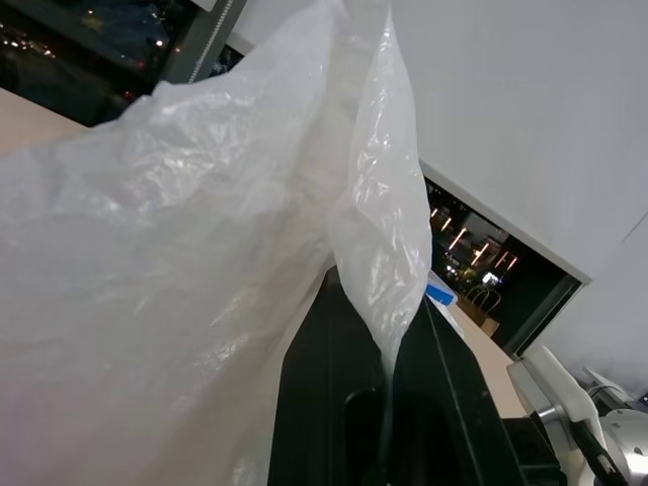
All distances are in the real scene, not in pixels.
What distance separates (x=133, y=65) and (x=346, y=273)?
37.13 inches

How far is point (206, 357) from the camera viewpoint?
91mm

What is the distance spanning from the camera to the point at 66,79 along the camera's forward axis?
813 millimetres

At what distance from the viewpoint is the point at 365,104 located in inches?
3.38

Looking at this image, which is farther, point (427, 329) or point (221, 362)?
point (221, 362)

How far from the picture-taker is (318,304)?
68 millimetres

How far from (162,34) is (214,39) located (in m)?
0.106

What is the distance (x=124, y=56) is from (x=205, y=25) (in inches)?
7.11

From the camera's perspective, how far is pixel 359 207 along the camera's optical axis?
2.78 inches

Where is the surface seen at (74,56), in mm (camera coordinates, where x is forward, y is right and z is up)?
(810, -515, 389)

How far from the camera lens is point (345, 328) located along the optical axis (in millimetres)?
62

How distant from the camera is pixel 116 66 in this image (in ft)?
2.711

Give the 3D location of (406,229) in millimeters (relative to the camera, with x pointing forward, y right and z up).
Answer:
(69, 14, 3)

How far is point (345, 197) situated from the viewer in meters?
0.074

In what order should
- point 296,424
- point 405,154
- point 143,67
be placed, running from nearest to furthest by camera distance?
point 296,424
point 405,154
point 143,67

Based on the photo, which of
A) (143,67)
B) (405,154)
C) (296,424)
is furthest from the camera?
(143,67)

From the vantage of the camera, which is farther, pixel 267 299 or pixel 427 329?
pixel 267 299

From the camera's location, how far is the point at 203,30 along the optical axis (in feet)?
2.738

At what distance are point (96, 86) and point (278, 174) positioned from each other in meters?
0.912

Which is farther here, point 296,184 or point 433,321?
point 296,184

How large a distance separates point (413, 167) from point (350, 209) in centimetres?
1.8

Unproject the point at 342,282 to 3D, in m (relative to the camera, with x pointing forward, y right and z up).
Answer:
(0.067, 0.003, -0.007)

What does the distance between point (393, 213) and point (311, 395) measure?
0.033 m
